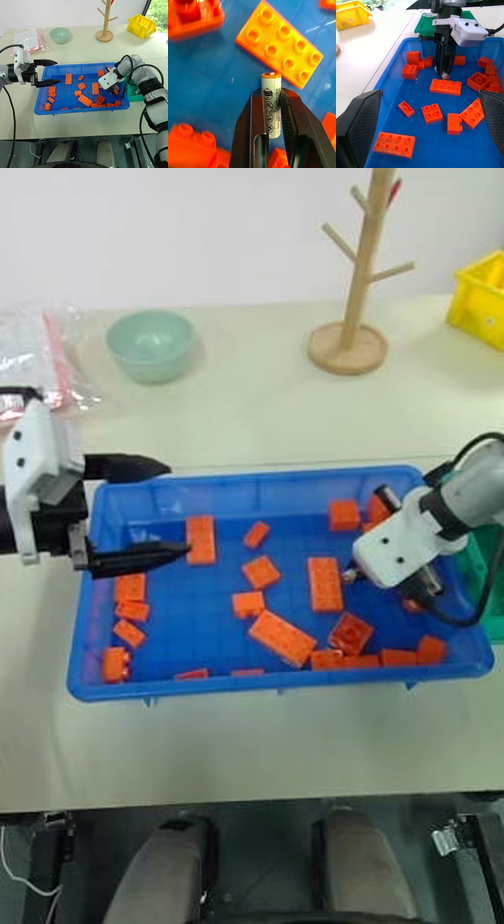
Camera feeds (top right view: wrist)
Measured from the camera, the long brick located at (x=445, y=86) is 283 millimetres away.
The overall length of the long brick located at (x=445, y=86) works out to 60 millimetres.
